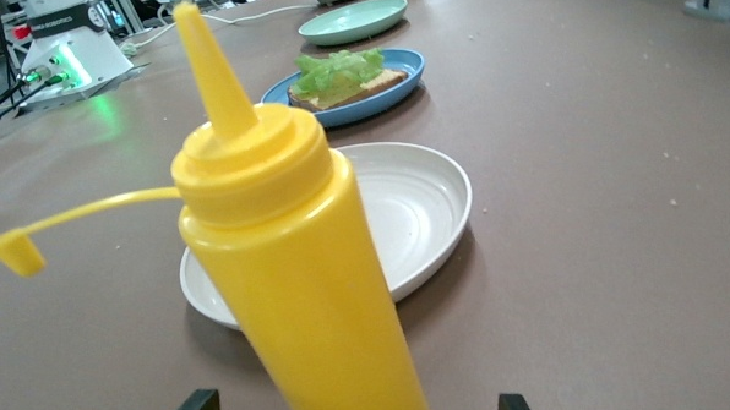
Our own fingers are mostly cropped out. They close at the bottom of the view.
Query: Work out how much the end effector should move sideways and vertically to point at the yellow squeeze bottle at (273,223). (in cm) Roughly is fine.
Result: left: 2 and up: 7
